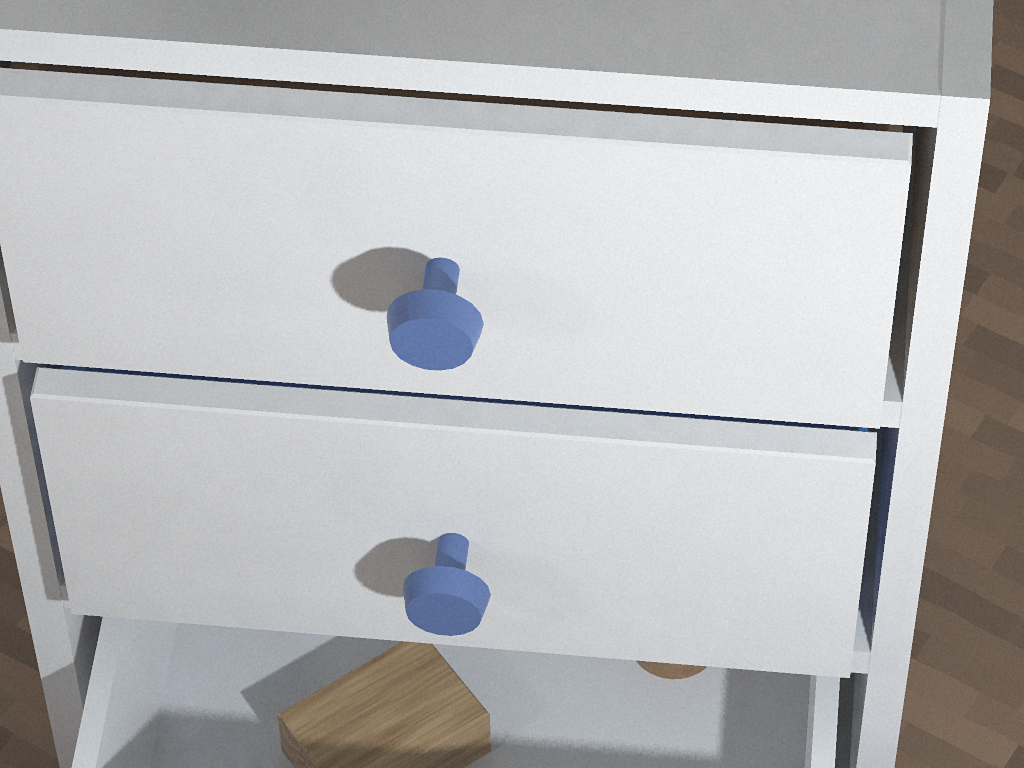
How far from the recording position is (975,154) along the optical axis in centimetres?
99.7

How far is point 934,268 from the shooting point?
3.404ft

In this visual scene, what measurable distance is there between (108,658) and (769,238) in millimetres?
341

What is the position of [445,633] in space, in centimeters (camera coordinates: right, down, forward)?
(-2.1, 7.9, 114.5)

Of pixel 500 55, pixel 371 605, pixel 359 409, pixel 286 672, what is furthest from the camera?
pixel 286 672

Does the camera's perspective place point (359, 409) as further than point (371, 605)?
No

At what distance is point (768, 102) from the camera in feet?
3.25

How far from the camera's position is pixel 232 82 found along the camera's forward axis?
3.829 feet

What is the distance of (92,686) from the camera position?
1241mm

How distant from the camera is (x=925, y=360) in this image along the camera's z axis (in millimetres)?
1072

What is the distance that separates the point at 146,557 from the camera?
117.9cm

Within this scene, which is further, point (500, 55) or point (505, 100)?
point (505, 100)

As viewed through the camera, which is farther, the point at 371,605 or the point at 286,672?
the point at 286,672

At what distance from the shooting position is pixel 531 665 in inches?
53.52

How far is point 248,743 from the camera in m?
1.34

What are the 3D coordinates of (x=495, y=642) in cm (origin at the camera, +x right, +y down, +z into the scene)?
(-0.5, 8.6, 119.7)

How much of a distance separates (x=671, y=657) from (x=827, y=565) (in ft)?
0.25

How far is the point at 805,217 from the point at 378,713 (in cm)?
37.3

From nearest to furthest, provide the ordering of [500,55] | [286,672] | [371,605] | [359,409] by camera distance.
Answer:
[500,55] → [359,409] → [371,605] → [286,672]

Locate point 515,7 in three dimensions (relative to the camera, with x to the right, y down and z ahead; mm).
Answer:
(1, -104, 1001)

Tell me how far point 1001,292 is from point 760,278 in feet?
1.55

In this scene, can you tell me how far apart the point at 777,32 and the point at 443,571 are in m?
0.23

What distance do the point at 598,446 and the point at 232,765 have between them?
0.29 meters
